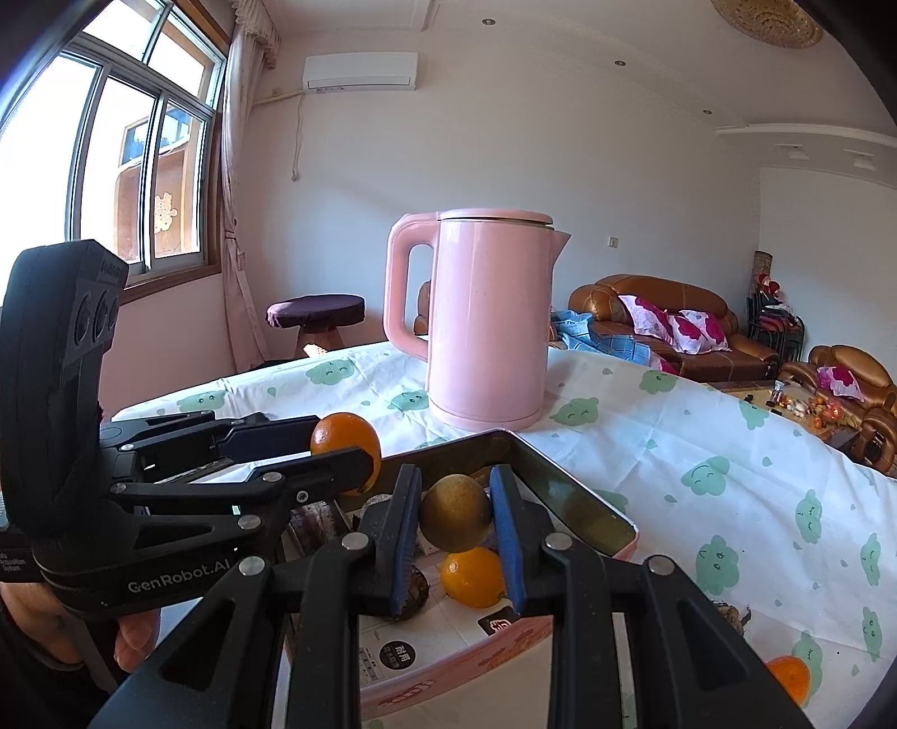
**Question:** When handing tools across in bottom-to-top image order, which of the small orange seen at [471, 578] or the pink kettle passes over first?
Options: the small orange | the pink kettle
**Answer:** the small orange

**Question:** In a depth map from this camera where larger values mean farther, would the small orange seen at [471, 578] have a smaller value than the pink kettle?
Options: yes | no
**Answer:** yes

